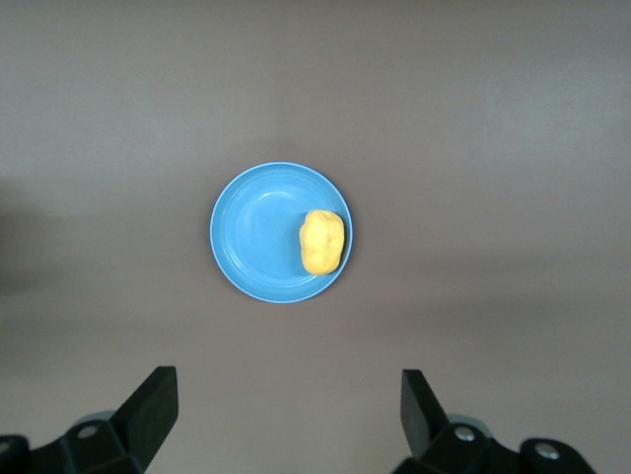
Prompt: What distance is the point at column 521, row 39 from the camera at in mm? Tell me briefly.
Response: Maybe 514 mm.

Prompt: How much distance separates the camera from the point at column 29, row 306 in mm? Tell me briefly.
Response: I'd estimate 576 mm.

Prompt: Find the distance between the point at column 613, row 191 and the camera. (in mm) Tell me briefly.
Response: I'd say 544 mm.

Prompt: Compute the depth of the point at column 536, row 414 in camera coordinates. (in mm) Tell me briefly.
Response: Estimated at 596 mm.

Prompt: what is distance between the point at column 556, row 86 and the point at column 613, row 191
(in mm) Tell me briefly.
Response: That's roughly 173 mm.

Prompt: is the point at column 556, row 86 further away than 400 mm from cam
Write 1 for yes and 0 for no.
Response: 1

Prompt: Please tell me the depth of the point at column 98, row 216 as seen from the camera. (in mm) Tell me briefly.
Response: It's roughly 555 mm from the lens.

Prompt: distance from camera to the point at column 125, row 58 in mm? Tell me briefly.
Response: I'd say 522 mm.

